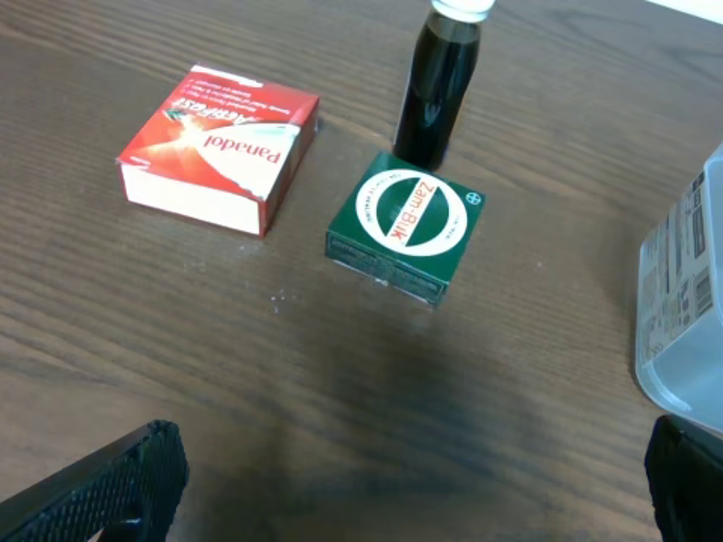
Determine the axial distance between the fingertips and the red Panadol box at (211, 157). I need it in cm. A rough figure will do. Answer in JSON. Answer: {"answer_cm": 16}
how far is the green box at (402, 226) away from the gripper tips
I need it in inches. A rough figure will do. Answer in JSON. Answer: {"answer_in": 6}
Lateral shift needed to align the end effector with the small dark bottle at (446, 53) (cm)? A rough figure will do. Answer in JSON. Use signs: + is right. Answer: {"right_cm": 2}
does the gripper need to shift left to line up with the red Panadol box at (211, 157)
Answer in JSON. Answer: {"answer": true}
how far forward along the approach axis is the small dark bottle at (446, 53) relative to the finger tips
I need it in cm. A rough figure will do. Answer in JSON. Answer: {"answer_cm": 19}
